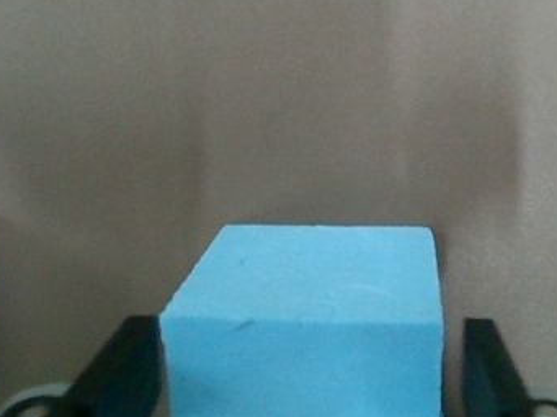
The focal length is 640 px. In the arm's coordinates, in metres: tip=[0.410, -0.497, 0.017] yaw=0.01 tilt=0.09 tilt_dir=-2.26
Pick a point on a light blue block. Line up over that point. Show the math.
Light blue block: at (303, 331)
Where the gripper would land: (310, 369)
Offset right in the image ~ 0.003 m
Offset up in the image ~ 0.027 m
Image right, in the arm's axes = (cos(yaw), sin(yaw)) = (cos(0.01), sin(0.01)) = (1.000, 0.010)
Image up, in the arm's axes = (-sin(yaw), cos(yaw)) = (-0.010, 1.000)
Move = offset right * image right + offset up * image up = 0.003 * (1.000, 0.010) + 0.027 * (-0.010, 1.000) = (0.003, 0.027) m
Goal = tip + move = (0.410, -0.497) + (0.003, 0.027) = (0.413, -0.470) m
Distance to move = sqrt(0.003**2 + 0.027**2) = 0.027 m
Already lined up (within 0.02 m)? 0.027 >= 0.02, so no
